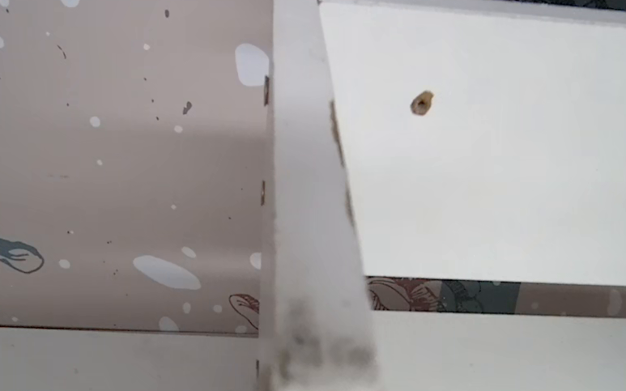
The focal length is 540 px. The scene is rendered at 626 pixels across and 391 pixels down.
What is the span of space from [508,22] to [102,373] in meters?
0.45

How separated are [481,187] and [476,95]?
27mm

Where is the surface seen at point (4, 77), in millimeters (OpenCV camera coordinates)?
(-231, -79, 424)

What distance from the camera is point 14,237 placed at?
1.600 feet

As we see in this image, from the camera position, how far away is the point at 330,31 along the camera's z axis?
142mm

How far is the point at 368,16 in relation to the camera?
0.461ft

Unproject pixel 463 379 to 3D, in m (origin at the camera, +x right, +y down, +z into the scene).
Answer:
(0.053, 0.062, 0.187)

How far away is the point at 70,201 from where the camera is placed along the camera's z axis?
47.6 centimetres

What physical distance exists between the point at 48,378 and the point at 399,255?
41.2 cm

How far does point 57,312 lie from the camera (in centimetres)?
52.9

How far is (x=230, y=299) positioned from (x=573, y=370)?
1.278ft

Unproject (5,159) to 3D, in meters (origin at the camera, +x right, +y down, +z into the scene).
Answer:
(-0.252, -0.024, 0.453)

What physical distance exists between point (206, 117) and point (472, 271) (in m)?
0.32

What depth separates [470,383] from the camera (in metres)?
0.19

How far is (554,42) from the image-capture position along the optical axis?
0.15m

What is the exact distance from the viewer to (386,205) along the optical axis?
6.53 inches

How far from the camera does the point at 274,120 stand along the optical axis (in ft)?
0.29
